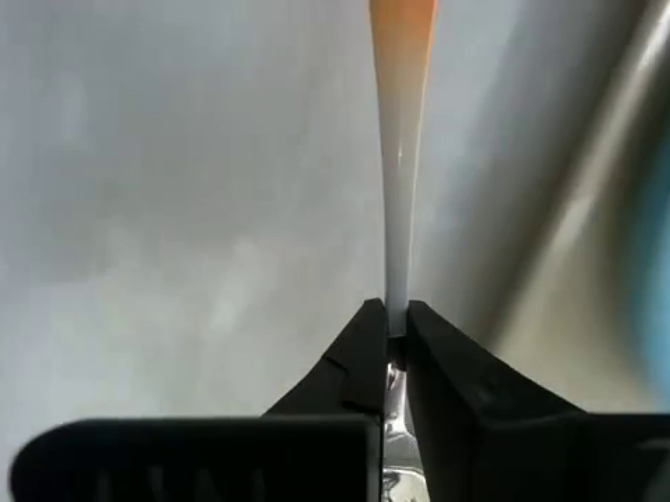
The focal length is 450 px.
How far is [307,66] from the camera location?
0.133m

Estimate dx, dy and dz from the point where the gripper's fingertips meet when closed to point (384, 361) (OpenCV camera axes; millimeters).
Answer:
(-9, 0, -34)

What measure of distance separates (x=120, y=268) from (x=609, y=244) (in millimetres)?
190

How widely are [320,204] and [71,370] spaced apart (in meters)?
0.090

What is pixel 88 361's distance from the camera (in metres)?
0.140

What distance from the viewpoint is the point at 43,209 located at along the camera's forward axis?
0.408 ft

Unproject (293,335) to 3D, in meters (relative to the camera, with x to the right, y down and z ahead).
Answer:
(-0.014, 0.029, 0.158)

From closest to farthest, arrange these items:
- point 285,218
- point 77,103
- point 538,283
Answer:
point 77,103 < point 285,218 < point 538,283

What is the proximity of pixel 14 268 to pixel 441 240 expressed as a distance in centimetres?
13.2

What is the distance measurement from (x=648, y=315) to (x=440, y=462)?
0.181 meters

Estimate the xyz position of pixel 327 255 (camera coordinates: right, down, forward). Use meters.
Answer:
(-0.002, 0.002, 0.153)

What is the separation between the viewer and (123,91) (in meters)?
0.121

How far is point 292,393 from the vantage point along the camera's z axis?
63 mm

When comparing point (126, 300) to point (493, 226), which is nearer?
point (126, 300)

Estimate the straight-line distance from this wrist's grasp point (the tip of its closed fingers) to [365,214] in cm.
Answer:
5.4

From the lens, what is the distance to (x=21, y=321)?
13.1 cm

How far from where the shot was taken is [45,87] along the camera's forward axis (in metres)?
0.116

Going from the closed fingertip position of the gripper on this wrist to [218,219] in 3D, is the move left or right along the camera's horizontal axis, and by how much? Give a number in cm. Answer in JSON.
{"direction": "left", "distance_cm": 5.2}

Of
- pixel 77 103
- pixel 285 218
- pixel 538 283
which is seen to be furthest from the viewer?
pixel 538 283

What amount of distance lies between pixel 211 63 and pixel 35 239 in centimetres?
6.7

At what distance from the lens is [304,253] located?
0.150 meters

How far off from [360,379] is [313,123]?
9.2 centimetres

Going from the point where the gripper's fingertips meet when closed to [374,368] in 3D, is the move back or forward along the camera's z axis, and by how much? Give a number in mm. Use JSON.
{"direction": "back", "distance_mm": 38}

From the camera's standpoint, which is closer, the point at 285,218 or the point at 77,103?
the point at 77,103

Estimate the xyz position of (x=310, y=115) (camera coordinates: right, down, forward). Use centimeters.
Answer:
(-0.7, -4.1, 13.7)

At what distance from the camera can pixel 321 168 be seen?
14.3 cm

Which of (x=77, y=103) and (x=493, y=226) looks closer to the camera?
(x=77, y=103)
